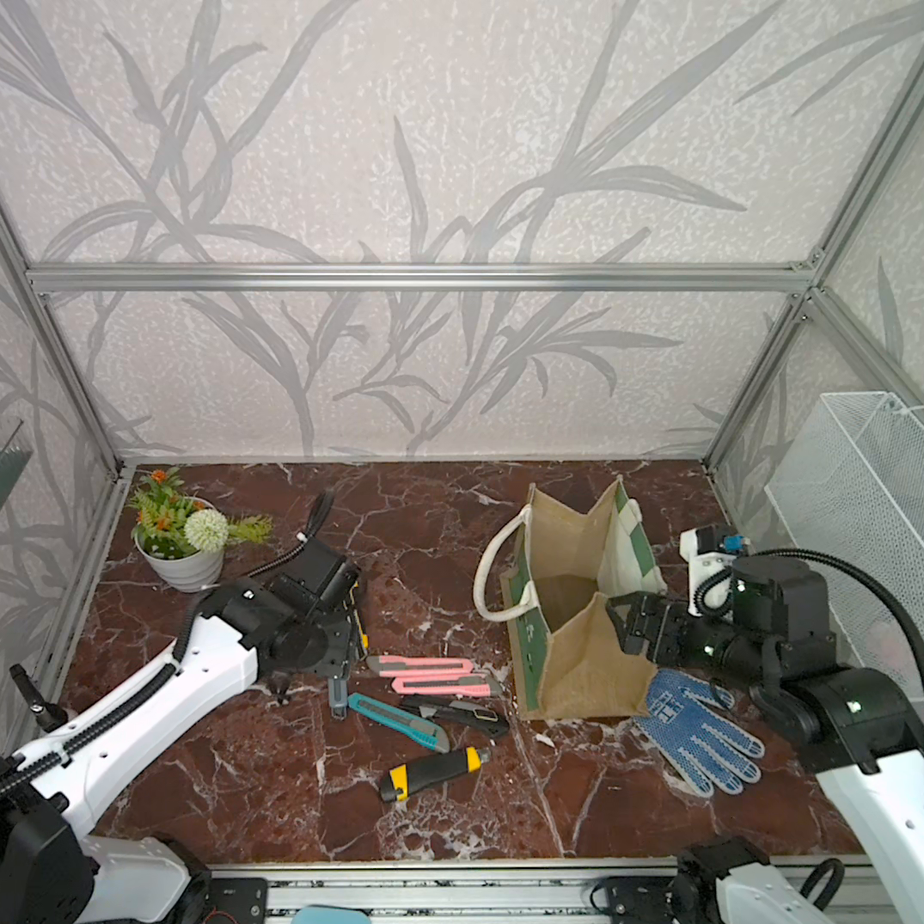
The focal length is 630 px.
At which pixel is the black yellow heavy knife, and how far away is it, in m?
(406, 779), 0.834 m
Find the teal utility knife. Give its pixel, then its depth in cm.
(430, 735), 87.6 cm
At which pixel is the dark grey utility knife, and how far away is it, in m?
(462, 717), 0.898 m
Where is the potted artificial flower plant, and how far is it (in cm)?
(181, 539), 93.4 cm
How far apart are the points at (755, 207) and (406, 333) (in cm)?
53.7
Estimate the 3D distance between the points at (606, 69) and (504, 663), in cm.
80.1
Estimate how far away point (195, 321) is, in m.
1.037
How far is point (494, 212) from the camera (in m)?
0.915
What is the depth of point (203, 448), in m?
1.253
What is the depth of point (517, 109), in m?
0.811
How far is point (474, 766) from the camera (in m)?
0.859
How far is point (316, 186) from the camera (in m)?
0.884
